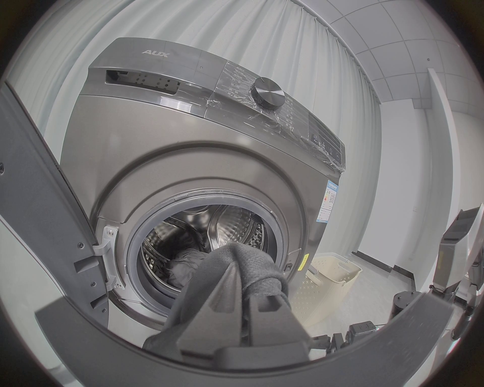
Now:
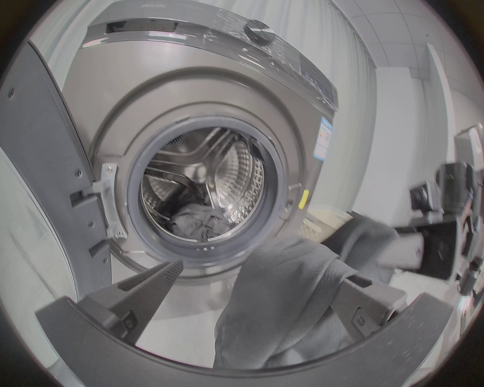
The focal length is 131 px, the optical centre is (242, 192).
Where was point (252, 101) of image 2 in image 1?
[256, 174]
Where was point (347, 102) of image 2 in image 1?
[353, 145]
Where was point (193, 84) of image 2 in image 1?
[196, 159]
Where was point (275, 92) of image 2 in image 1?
[281, 164]
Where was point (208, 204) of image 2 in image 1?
[207, 250]
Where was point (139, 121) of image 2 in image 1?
[140, 192]
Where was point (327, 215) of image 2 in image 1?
[329, 264]
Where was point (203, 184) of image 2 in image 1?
[205, 230]
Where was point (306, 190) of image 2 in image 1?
[307, 254]
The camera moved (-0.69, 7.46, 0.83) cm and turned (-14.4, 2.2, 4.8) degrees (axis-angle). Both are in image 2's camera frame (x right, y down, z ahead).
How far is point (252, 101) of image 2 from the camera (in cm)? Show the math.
Same point in image 1: (256, 174)
Lens distortion: too large to triangulate
Depth by eye: about 20.1 cm
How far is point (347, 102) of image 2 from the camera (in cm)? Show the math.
Same point in image 1: (353, 145)
Lens distortion: too large to triangulate
Depth by eye: about 92.6 cm
